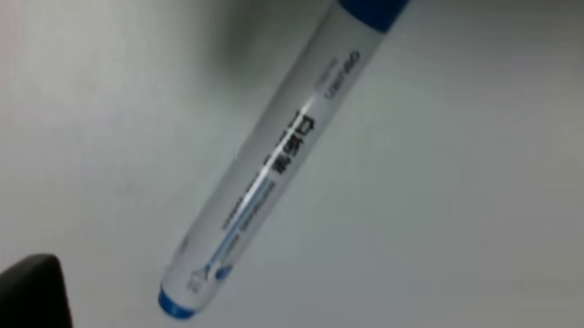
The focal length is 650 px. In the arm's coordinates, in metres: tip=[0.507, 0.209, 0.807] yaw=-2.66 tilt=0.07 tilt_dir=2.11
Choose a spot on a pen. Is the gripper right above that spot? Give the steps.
Pen: at (294, 121)
Going straight down, the gripper lands at: (320, 150)
Gap right in the image ≈ -0.006 m
Gap up in the image ≈ 0.010 m
Image right, in the arm's axes = (cos(yaw), sin(yaw)) = (cos(-2.66), sin(-2.66)) = (-0.886, -0.463)
Image up, in the arm's axes = (-sin(yaw), cos(yaw)) = (0.463, -0.886)
Move = gap right × image right + gap up × image up = -0.006 × (-0.886, -0.463) + 0.010 × (0.463, -0.886) = (0.010, -0.006) m
New position = tip + move = (0.507, 0.209) + (0.010, -0.006) = (0.517, 0.203) m
Distance to move = √(0.010² + (-0.006)²) = 0.012 m
Lined up (within 0.02 m)? 0.012 < 0.02, so yes
